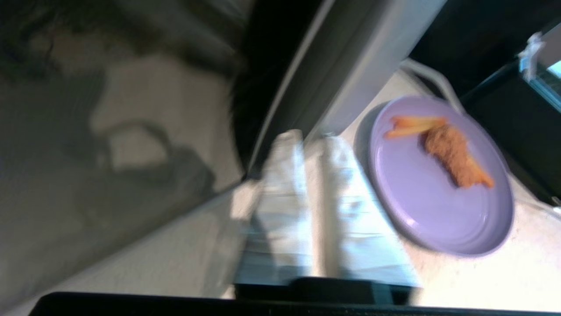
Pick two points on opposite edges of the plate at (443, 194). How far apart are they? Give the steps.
Actual size ≈ 19.8 cm
Edges: (424, 97), (456, 254)
Apparent size = √((456 − 424)² + (254 − 97)²) = 160 px
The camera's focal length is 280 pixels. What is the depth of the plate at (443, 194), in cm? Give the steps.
Distance = focal length × actual size / apparent size = 280 × 19.8 / 160 = 34.6 cm
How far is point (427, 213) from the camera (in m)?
0.33
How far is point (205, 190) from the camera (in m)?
0.26
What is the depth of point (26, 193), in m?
0.21
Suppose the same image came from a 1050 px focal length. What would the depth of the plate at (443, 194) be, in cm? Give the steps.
Distance = focal length × actual size / apparent size = 1050 × 19.8 / 160 = 129.9 cm
